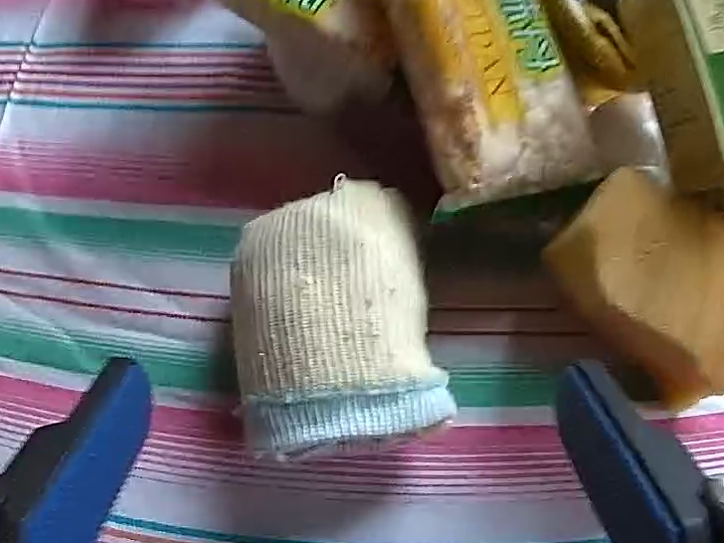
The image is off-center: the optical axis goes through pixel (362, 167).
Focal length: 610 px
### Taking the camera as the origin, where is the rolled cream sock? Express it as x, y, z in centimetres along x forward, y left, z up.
(15.1, 0.5, -3.1)

